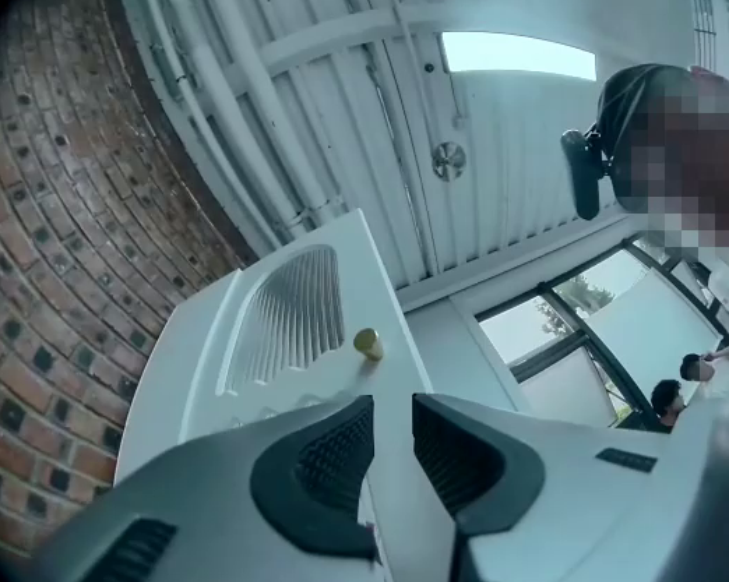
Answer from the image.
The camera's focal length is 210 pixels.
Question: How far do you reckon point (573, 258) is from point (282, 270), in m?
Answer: It comes to 2.680 m.

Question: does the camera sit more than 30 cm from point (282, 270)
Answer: yes

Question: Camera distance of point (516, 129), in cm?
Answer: It's roughly 107.6 cm from the lens.

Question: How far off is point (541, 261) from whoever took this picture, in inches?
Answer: Depth: 64.7 in.

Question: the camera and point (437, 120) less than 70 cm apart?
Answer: no

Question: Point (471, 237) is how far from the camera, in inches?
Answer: I'd say 65.6 in.

